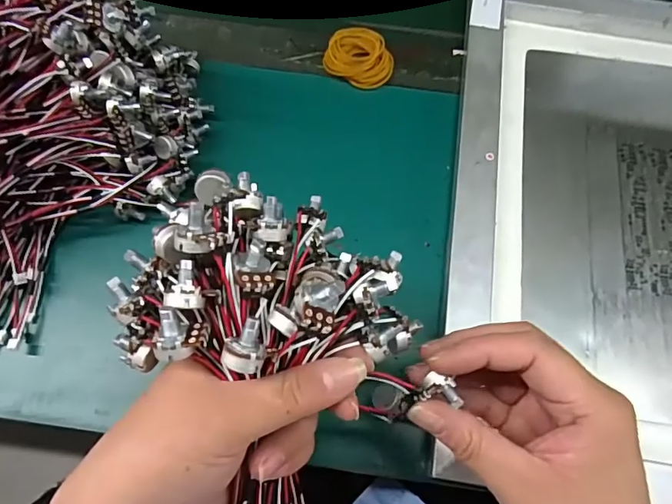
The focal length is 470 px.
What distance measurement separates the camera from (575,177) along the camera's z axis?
1.225ft

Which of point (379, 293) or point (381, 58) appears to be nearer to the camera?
point (379, 293)

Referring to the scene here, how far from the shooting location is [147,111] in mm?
325

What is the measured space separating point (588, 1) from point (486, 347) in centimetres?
37.3

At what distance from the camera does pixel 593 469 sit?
0.189 metres

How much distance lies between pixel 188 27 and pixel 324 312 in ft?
1.128

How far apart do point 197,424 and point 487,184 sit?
10.41 inches

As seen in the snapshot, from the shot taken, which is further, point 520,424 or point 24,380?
point 24,380

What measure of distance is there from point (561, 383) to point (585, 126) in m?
0.274

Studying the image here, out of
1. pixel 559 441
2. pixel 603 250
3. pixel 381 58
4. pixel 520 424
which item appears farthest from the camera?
pixel 381 58

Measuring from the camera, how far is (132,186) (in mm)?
326

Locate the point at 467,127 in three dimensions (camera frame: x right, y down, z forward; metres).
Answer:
(0.102, -0.097, 0.364)

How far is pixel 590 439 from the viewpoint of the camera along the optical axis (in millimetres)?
191

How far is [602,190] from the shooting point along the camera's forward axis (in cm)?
36.8

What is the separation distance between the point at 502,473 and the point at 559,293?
178 mm

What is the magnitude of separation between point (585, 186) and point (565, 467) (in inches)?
9.80

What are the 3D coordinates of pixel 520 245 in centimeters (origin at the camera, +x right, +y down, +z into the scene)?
(13.7, -0.5, 34.9)

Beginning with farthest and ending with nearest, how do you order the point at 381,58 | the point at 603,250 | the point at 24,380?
the point at 381,58, the point at 603,250, the point at 24,380

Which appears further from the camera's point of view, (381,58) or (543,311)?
(381,58)

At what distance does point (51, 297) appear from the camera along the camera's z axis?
13.12 inches

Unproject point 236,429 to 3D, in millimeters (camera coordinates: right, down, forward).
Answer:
(-38, 67, 178)

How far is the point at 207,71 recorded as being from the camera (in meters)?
0.395

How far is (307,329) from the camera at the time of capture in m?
0.182
